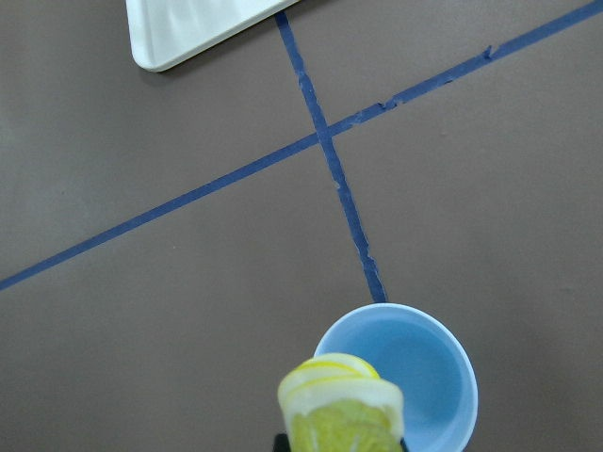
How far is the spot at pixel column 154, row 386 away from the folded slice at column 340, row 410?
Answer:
around 26.0 centimetres
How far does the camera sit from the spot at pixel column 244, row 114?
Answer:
around 37.4 centimetres
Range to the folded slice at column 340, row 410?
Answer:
around 12.8 centimetres
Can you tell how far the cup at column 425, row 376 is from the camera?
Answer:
around 26.5 centimetres
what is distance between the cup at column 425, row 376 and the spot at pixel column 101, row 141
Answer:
around 36.4 centimetres
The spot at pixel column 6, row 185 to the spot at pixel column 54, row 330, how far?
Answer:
around 18.1 centimetres
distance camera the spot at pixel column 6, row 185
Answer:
around 46.6 centimetres
